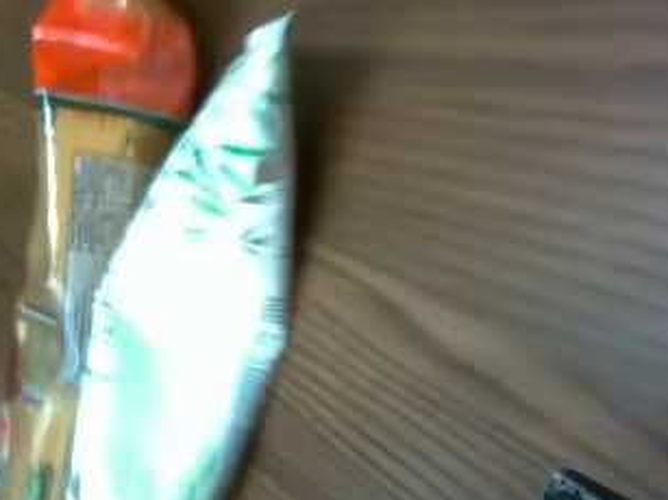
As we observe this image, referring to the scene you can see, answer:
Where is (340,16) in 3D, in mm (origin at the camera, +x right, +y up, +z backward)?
(1, 84, -260)

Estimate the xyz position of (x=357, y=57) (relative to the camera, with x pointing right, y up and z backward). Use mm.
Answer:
(7, 68, -254)

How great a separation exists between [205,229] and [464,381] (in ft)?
0.313

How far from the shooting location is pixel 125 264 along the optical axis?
0.802 ft

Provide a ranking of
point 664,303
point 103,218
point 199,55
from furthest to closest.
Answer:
point 199,55 → point 103,218 → point 664,303

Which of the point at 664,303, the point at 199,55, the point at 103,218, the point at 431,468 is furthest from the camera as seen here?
the point at 199,55

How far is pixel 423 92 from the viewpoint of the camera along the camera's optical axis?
240 mm

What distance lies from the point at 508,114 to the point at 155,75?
0.124 meters

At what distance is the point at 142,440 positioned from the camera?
253 millimetres

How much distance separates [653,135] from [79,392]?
19.8 centimetres

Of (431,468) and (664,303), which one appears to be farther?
(431,468)

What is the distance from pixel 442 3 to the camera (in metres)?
0.240

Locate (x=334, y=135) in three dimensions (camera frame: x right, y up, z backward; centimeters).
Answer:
(-0.1, 4.1, -25.6)

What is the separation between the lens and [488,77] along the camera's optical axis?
229mm

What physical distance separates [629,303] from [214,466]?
0.141 m

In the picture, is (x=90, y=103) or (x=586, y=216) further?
(x=90, y=103)

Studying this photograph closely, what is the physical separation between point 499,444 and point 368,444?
1.65 inches

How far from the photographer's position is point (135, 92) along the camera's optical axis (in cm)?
25.3

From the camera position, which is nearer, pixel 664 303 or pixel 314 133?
pixel 664 303

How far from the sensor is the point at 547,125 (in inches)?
8.61

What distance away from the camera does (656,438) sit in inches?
7.75

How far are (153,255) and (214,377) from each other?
5.0 cm

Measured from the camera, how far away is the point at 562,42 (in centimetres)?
21.9
